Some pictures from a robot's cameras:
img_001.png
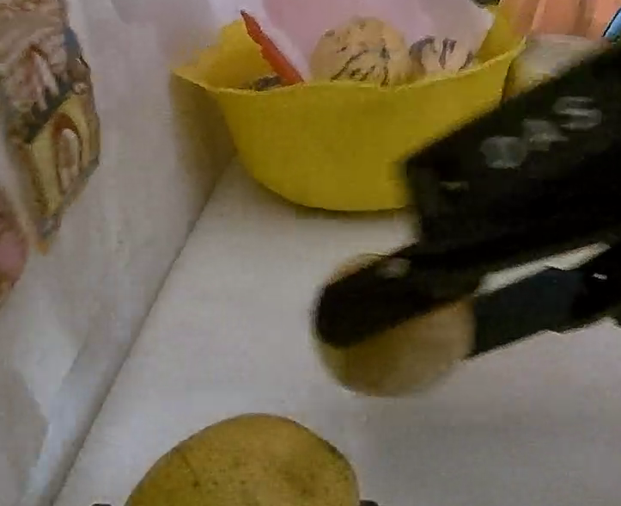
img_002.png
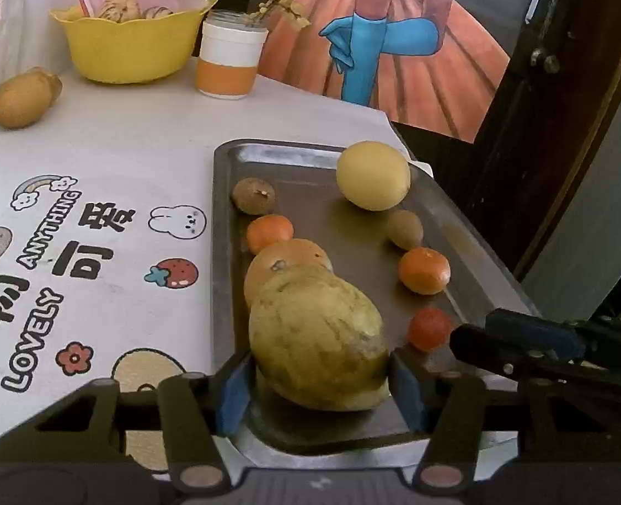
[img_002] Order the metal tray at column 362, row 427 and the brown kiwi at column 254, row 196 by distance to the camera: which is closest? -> The metal tray is in front.
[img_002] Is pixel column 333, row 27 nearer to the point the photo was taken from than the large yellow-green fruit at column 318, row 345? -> no
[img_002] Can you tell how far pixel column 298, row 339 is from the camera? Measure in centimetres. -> Maybe 12.2cm.
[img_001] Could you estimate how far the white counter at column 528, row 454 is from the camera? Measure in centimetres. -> Its depth is about 21.2cm.
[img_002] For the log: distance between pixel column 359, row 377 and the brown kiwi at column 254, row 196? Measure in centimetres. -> About 18.0cm.
